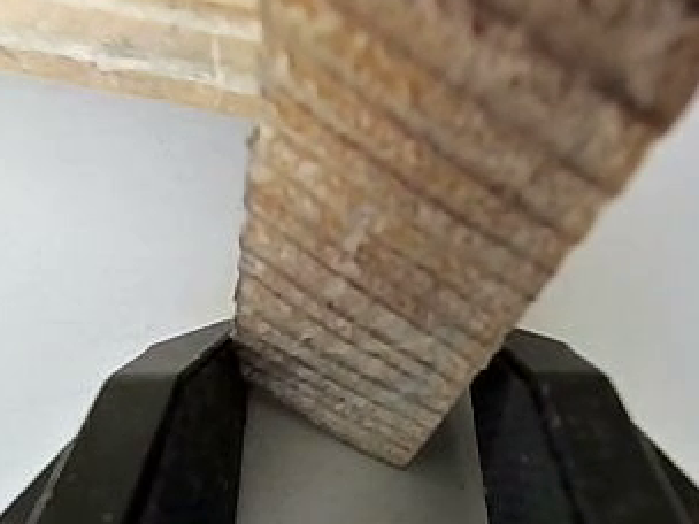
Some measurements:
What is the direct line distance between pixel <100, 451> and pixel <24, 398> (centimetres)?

3.2cm or so.

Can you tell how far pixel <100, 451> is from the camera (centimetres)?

Approximately 6.4cm.

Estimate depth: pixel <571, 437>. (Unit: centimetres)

Close to 6.4cm.

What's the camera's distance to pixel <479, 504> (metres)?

About 0.089m from the camera.

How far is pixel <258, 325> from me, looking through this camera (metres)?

I'd say 0.078m.

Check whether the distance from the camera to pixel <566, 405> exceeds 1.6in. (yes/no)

yes

